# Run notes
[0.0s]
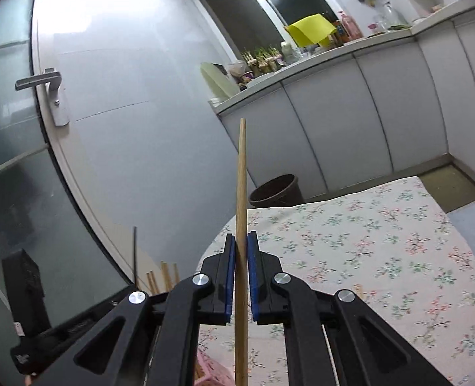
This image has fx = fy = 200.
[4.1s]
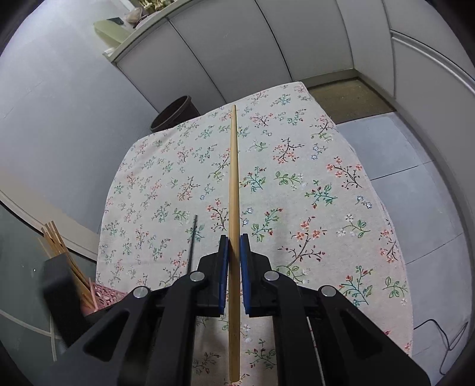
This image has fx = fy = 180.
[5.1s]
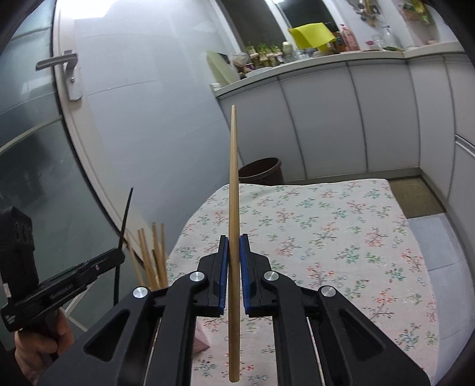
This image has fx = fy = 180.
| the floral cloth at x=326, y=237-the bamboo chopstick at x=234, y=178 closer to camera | the bamboo chopstick |
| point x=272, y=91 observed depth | 881 mm |
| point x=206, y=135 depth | 928 mm |
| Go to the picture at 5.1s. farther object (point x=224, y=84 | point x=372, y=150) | point x=224, y=84 |
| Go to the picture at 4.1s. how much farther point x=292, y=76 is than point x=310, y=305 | 734 mm |
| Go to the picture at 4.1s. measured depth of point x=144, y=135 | 870 mm |
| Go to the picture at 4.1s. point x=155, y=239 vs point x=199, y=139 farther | point x=199, y=139 |
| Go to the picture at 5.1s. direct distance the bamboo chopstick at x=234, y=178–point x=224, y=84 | 1178 mm |
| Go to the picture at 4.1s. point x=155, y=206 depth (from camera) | 382 mm |
